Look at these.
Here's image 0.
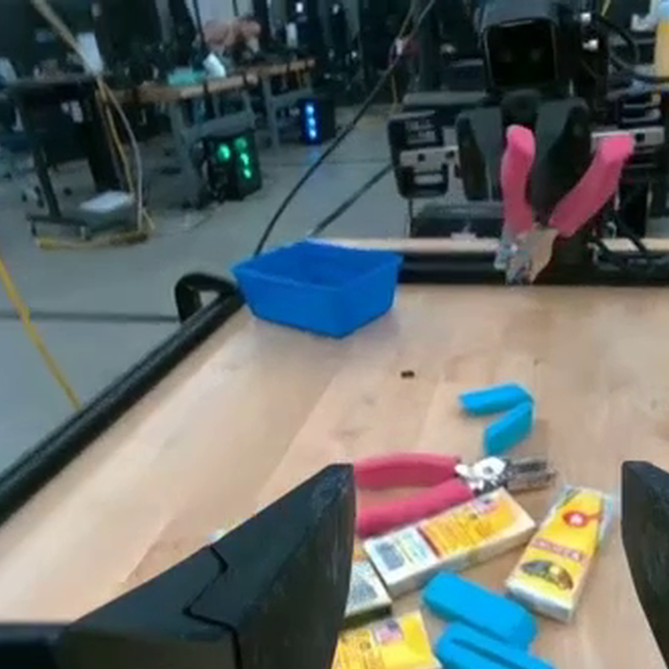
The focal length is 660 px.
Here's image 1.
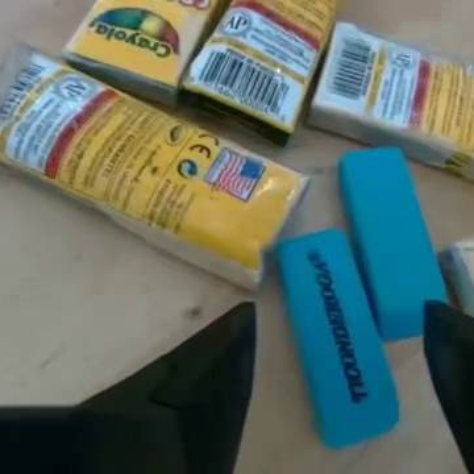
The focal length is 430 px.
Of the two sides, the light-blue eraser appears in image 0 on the right.
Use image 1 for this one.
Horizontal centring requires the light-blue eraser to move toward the left.
